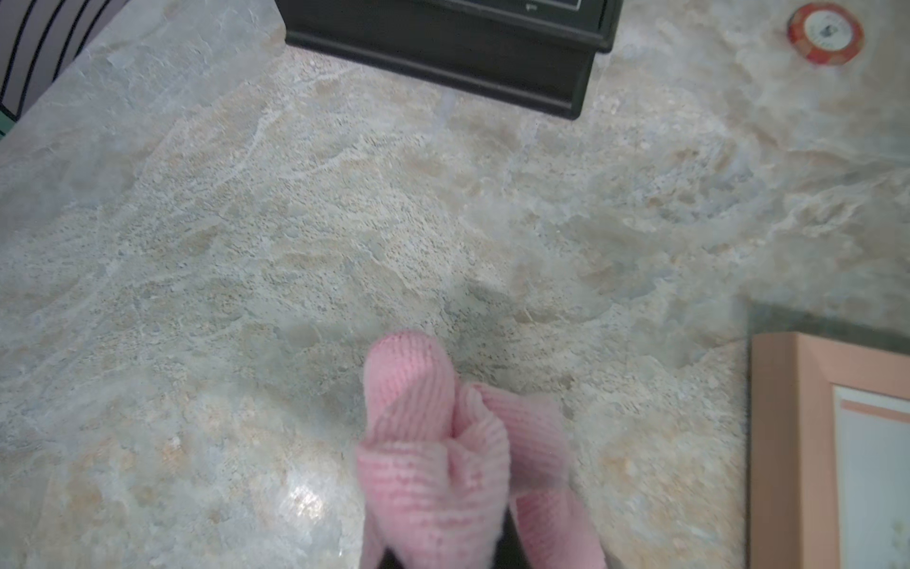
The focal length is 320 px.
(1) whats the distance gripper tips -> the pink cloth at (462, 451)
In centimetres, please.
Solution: around 3.1cm
